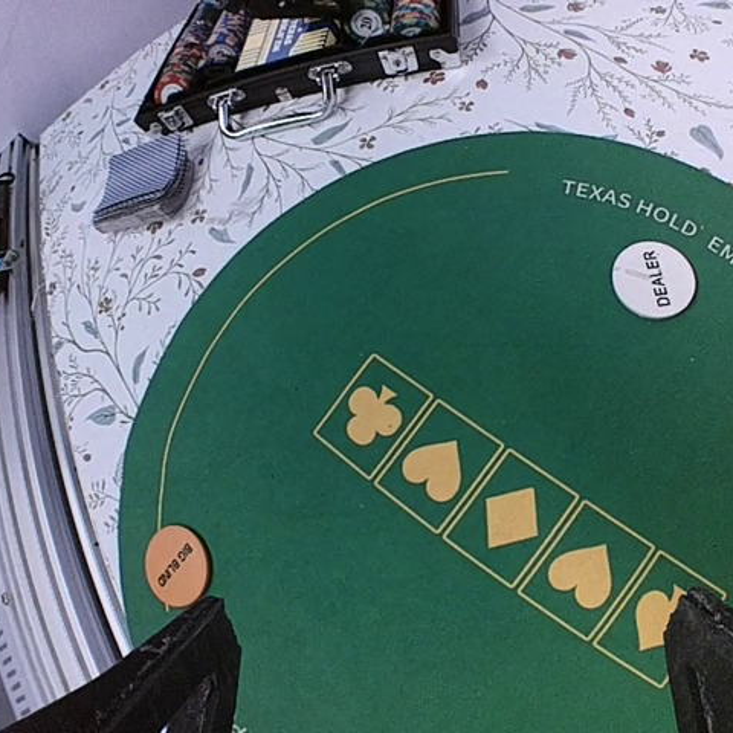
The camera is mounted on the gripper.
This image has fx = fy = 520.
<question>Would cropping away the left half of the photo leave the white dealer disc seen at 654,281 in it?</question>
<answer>yes</answer>
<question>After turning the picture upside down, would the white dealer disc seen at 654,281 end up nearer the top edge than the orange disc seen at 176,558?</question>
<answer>no</answer>
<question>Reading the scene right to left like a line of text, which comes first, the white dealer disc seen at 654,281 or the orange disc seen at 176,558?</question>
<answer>the white dealer disc</answer>
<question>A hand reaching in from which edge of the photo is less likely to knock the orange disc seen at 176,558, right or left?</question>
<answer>right</answer>
